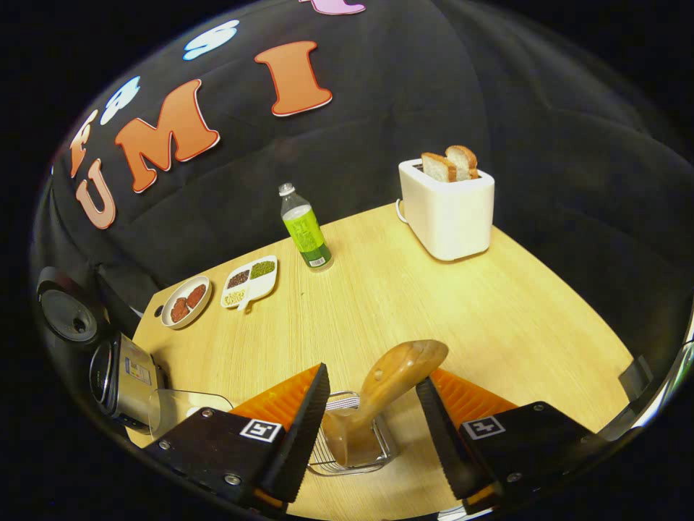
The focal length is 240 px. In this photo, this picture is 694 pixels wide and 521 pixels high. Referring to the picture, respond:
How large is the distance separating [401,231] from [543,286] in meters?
0.345

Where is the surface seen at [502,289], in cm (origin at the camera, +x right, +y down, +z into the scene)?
(24.6, 5.1, 30.9)

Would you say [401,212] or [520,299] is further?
[401,212]

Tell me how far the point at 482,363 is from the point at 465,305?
0.110m

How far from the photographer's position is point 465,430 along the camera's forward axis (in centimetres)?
5.5

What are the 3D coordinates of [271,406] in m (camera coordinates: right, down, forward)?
(-0.039, 0.080, 0.088)

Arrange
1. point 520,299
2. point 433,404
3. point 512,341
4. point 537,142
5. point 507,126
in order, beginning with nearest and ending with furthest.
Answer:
point 433,404, point 512,341, point 520,299, point 537,142, point 507,126

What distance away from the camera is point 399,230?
538mm

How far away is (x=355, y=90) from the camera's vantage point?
1.587 ft

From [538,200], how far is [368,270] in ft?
1.933

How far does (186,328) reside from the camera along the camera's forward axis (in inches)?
18.89

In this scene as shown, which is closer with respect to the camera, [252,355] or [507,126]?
[252,355]

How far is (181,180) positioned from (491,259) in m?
0.844

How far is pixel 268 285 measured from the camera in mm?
496

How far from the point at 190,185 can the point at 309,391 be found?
728mm

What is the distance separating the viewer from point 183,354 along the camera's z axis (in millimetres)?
401

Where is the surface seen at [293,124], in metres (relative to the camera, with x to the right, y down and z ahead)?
(-0.156, -0.422, 0.527)

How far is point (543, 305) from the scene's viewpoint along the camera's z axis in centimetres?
24.9

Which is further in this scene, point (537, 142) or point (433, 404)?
point (537, 142)

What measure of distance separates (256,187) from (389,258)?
1.498 feet

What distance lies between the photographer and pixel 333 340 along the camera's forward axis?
1.115 feet

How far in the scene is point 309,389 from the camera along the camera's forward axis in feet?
0.353

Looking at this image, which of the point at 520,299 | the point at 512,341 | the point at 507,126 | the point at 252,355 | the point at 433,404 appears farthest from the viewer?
the point at 507,126
